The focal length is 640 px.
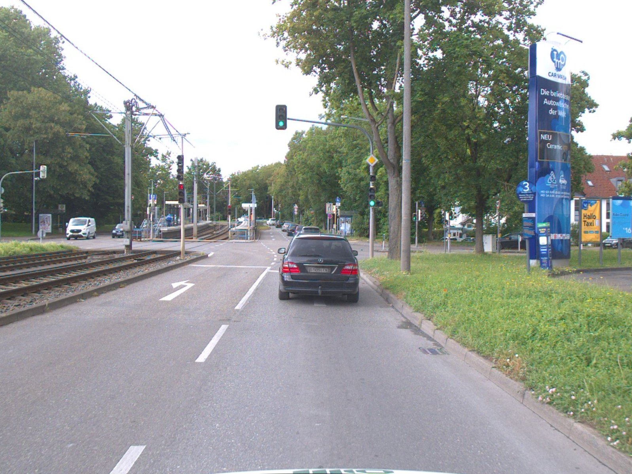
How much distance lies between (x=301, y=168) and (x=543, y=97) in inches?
2208

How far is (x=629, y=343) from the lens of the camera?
21.3ft

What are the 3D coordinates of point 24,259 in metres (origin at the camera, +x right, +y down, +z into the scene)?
(-11.72, 0.88, 25.54)

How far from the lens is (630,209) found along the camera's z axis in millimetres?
24448

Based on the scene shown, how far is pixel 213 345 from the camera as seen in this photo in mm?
8698

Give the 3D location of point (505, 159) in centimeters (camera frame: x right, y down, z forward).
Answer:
(782, -305, 2637)

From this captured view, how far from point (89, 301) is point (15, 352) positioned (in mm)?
5112

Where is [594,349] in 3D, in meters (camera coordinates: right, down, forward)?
(2.78, 1.07, 6.39)

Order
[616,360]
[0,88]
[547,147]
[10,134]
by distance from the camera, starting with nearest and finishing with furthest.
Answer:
[616,360], [547,147], [10,134], [0,88]

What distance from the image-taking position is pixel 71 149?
7361 cm

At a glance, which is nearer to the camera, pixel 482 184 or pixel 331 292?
pixel 331 292

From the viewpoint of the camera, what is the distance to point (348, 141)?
203ft

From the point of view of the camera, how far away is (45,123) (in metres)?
75.7

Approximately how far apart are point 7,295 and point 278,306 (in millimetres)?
5270

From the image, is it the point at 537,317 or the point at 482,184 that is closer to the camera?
the point at 537,317

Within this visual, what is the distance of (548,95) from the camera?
21916mm

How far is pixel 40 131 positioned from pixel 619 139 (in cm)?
5938

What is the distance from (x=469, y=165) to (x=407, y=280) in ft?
45.6

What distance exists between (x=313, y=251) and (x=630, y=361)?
26.0 feet

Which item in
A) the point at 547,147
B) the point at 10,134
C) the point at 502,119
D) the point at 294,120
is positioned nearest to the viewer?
the point at 547,147

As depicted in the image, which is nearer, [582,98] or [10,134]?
[582,98]

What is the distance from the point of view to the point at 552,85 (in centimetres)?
2199

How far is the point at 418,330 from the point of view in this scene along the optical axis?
35.1 feet
